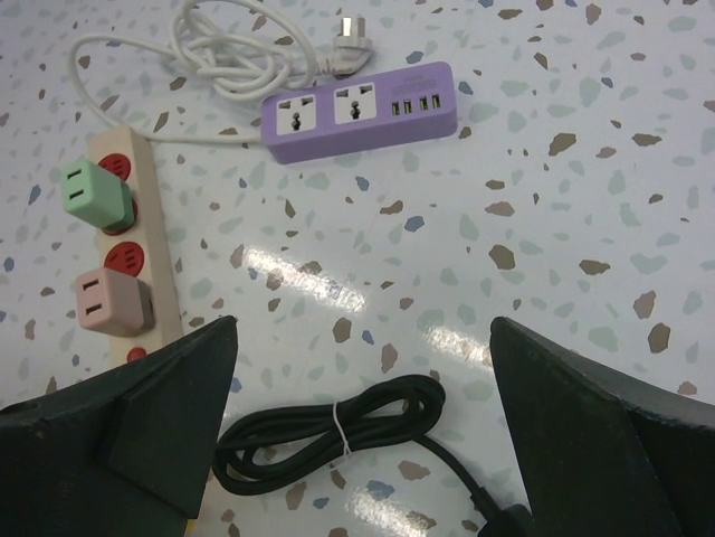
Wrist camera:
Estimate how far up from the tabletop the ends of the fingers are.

~6.8 in

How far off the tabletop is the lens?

~12.5 in

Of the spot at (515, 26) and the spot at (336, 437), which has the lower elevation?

the spot at (515, 26)

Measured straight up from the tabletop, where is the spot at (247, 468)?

~0.7 in

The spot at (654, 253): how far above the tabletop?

~0.0 in

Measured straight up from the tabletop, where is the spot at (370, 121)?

~1.2 in

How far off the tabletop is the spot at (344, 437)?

~0.9 in

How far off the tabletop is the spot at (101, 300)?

~3.3 in

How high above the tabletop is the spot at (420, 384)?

~1.3 in

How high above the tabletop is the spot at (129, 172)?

~1.2 in

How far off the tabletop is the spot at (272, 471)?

~0.9 in

